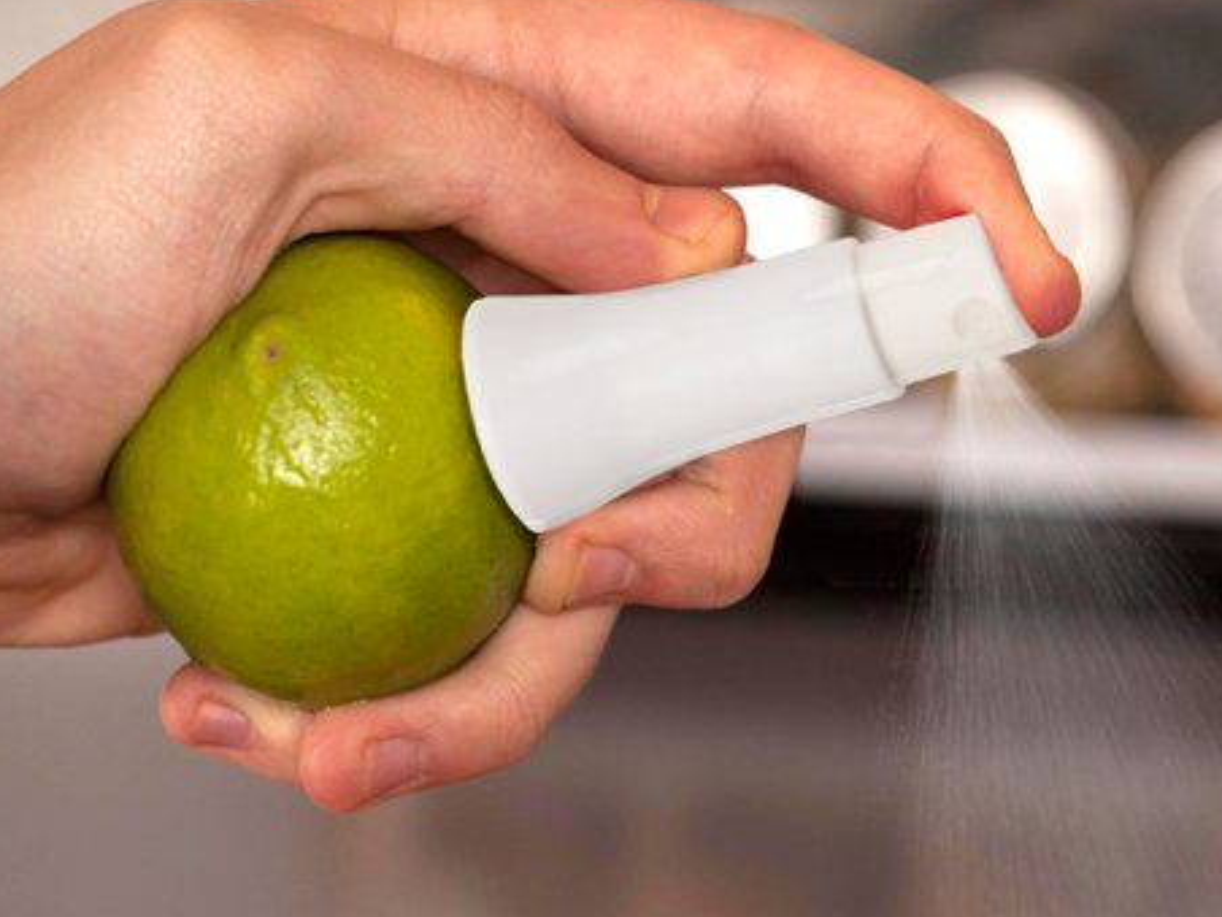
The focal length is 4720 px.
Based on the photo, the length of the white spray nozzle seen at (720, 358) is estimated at 0.07 m.
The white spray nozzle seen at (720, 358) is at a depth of 0.62 m.
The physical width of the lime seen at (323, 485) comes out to 0.05 m.
